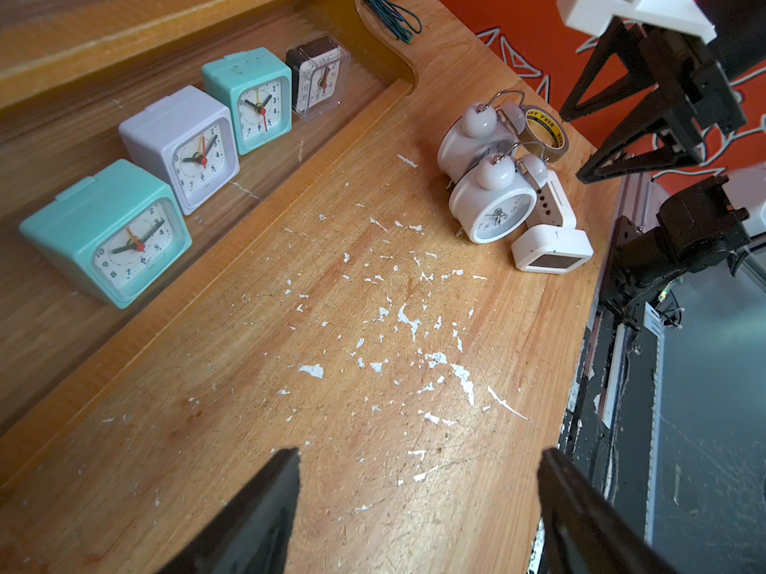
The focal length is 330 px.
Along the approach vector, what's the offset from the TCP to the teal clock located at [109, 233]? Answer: About 3.9 inches.
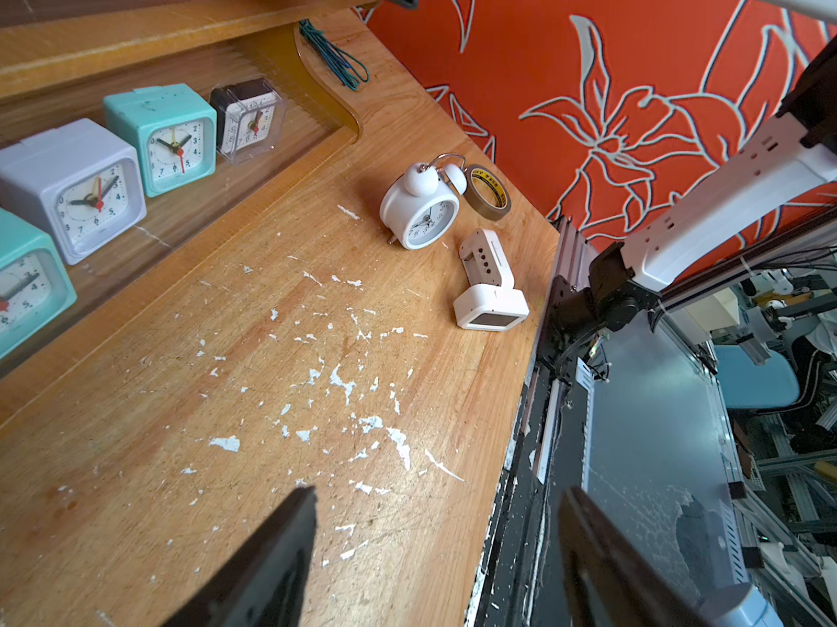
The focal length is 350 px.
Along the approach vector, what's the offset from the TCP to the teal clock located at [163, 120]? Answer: About 8.0 inches.
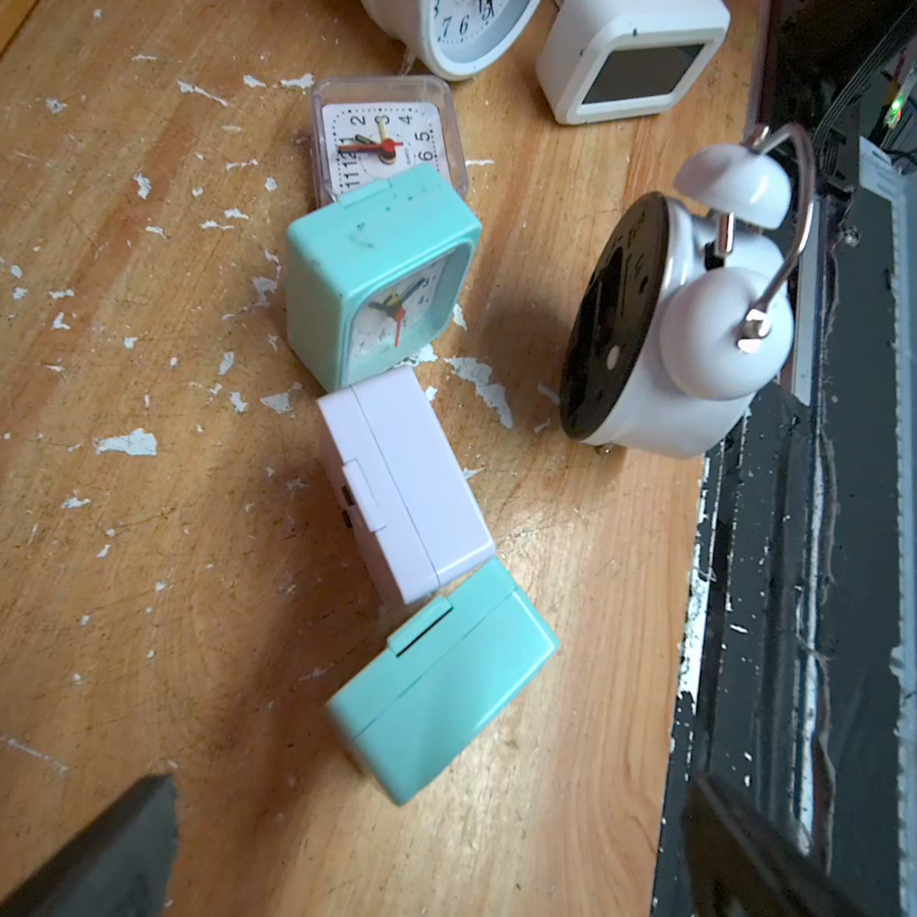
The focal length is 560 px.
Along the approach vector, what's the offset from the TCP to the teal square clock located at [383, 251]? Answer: About 4.9 inches.
